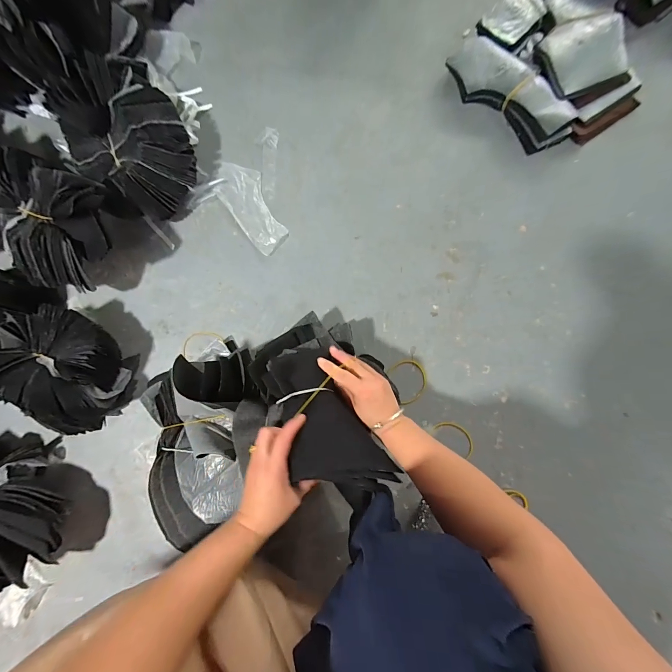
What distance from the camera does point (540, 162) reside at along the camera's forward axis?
1.983ft

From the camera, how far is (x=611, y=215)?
610 mm

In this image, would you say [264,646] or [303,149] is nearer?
[264,646]

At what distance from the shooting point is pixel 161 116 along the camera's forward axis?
55.2 centimetres

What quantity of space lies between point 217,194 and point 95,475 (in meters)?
0.58

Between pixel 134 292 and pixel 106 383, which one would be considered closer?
pixel 106 383

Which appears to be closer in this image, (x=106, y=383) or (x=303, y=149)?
(x=106, y=383)

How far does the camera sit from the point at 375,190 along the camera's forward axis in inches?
24.00

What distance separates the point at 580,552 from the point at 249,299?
70.8 centimetres

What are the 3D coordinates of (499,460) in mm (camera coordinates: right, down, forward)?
(286, 216, 539)

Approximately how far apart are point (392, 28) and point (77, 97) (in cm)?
62.2

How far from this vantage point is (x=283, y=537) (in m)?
0.52

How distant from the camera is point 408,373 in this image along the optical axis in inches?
22.50

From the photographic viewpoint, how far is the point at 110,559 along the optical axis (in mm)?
555

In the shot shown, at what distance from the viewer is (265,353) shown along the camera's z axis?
47.2cm

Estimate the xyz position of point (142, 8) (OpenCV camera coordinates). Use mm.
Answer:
(-420, -710, 670)

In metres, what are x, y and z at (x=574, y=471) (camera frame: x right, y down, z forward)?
(0.406, 0.231, 0.527)

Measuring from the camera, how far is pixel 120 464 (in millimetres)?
567

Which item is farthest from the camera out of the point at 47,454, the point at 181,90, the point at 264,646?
the point at 181,90

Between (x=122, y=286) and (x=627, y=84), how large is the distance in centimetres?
106.4

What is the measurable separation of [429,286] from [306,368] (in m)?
0.29

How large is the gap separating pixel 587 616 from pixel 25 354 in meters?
0.76

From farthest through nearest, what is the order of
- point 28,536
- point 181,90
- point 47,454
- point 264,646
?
point 181,90, point 47,454, point 28,536, point 264,646
